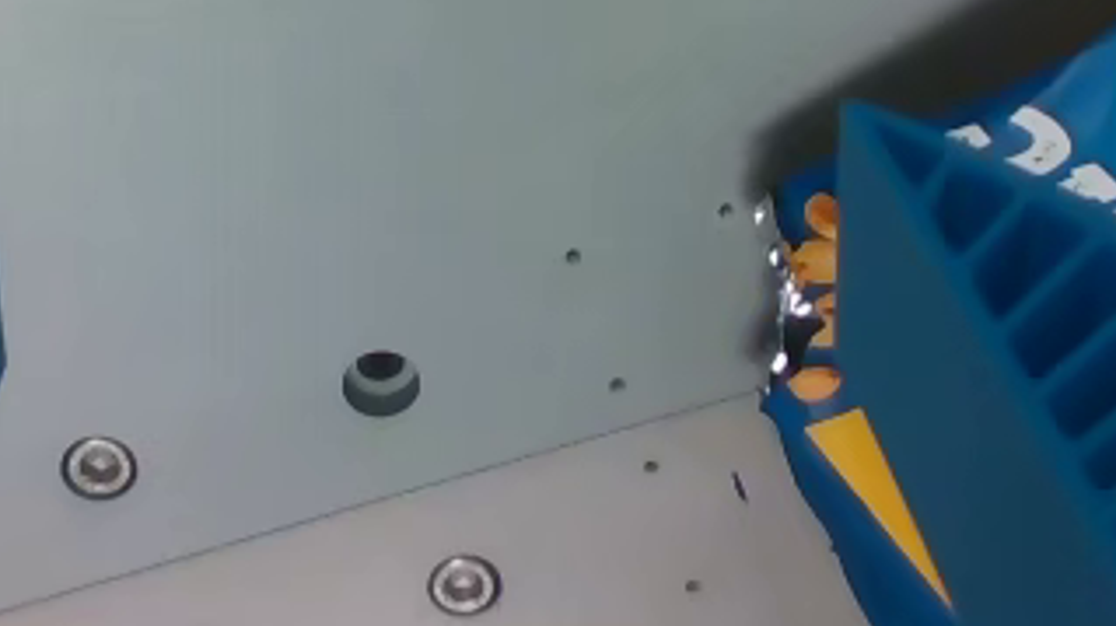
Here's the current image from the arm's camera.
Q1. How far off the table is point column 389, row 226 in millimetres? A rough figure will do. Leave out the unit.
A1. 0

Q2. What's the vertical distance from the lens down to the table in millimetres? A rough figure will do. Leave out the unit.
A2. 422

